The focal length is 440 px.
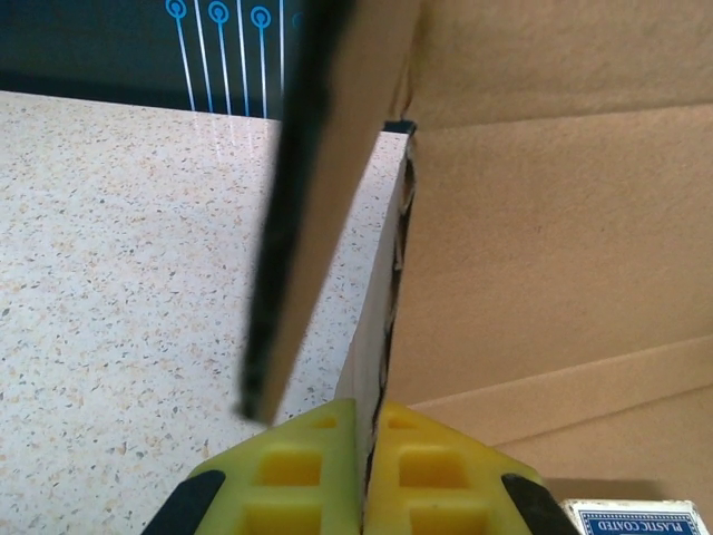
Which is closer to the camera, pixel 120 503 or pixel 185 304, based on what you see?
pixel 120 503

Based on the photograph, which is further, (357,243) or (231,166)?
(231,166)

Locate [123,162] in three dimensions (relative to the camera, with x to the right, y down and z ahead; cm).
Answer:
(-19.5, -8.8, 36.1)

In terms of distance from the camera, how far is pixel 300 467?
71mm

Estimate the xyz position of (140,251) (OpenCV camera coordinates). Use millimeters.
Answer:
(-150, -11, 300)

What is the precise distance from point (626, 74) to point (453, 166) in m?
0.037

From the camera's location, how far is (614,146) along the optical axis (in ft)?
0.314

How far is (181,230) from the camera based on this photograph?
31.7 centimetres

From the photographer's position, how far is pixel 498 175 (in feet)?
0.304

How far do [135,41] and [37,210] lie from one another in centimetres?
18.7

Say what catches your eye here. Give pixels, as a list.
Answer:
- paper box (535, 245)

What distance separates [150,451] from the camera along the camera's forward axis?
0.215 meters

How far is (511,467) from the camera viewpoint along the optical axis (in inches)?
2.51

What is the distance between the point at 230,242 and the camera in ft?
1.028

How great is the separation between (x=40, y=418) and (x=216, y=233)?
154 millimetres

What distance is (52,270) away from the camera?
0.923ft

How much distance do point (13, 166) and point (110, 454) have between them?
265 mm

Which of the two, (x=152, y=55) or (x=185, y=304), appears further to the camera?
(x=152, y=55)
